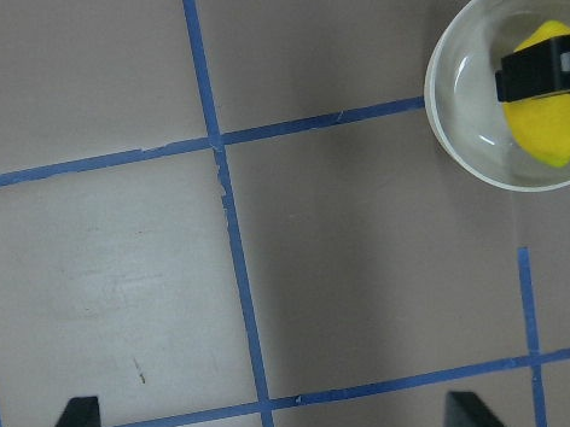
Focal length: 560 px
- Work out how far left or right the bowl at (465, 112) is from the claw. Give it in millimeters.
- Roughly 184 mm right.
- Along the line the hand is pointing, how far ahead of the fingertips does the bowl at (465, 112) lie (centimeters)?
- Close to 30.9 cm.
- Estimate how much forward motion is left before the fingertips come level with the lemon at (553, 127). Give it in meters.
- About 0.253 m along the axis.
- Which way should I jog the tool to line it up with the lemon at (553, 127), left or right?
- Right, no doubt.
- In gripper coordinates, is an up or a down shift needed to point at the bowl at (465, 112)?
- Go up.
